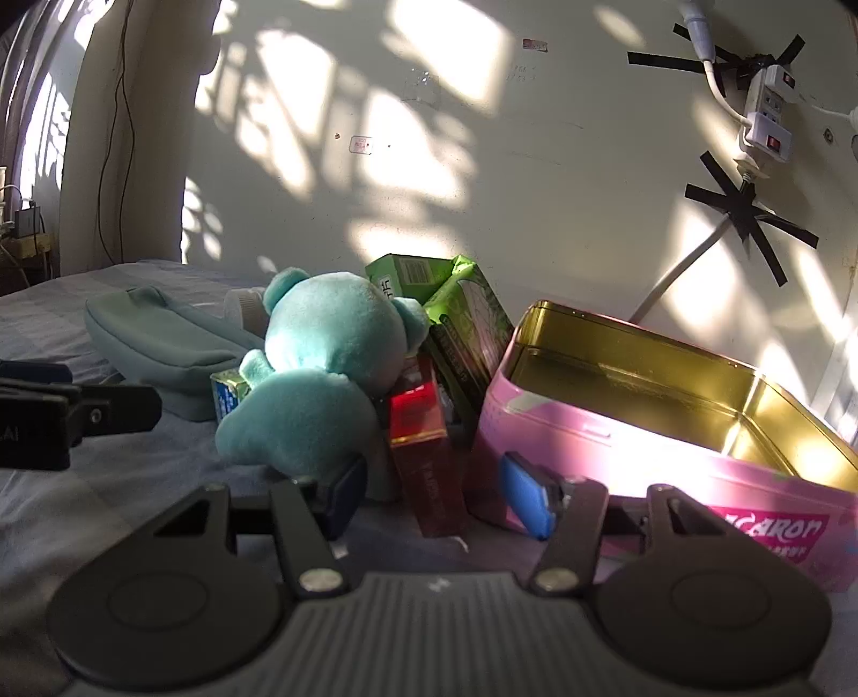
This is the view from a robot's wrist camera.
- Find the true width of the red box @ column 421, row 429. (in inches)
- About 1 in
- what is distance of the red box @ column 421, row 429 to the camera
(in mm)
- About 155 mm
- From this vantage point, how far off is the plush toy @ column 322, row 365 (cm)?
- About 17 cm
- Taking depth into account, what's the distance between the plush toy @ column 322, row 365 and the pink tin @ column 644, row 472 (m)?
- About 0.15 m
